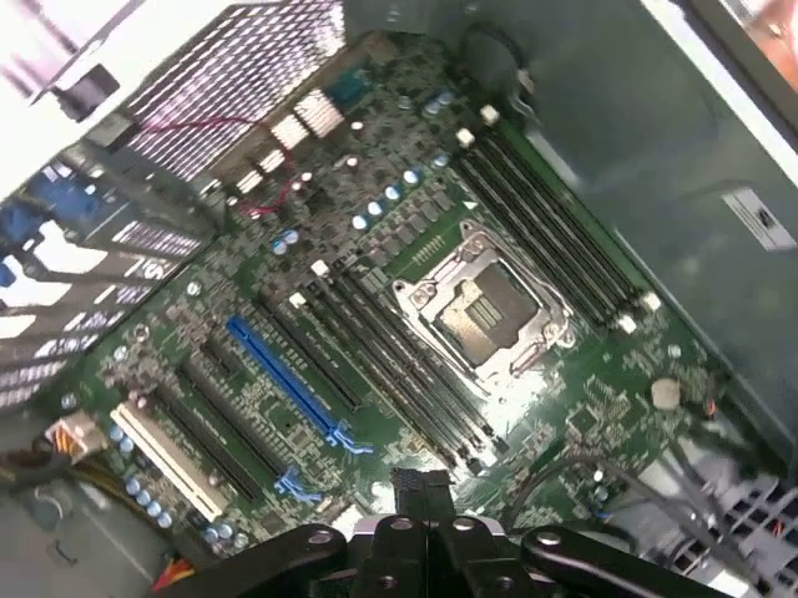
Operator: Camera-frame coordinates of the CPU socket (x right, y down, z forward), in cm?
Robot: (5.2, 0.2, 30.2)
